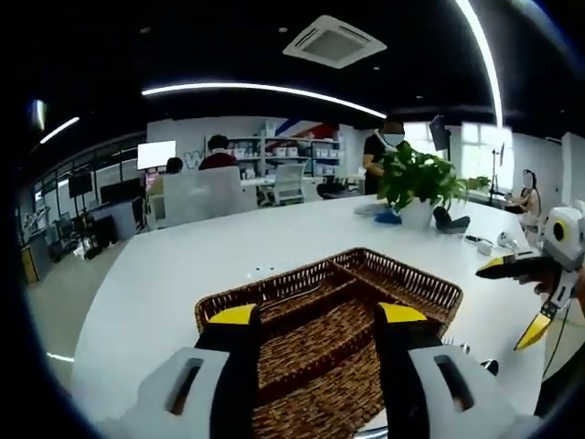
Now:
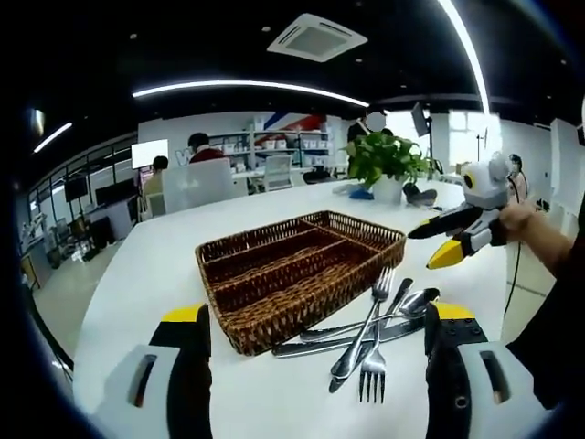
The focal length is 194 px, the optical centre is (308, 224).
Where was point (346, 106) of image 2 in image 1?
[360, 115]
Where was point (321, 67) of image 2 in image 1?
[337, 73]
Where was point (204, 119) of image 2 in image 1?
[214, 122]
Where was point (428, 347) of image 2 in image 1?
on the gripper
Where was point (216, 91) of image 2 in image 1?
[228, 93]
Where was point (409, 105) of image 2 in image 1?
[426, 117]
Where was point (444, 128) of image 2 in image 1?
[458, 141]
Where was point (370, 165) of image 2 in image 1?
[403, 187]
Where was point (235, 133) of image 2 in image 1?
[246, 137]
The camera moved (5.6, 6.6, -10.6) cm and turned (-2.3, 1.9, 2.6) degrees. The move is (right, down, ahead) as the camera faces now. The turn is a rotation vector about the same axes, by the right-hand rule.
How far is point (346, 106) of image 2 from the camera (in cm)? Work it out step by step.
In image 1: (360, 115)
Lens distortion: too large to triangulate
Estimated depth ≈ 482.6 cm
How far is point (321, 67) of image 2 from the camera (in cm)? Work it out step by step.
In image 1: (337, 73)
Lens distortion: too large to triangulate
Estimated depth ≈ 255.9 cm
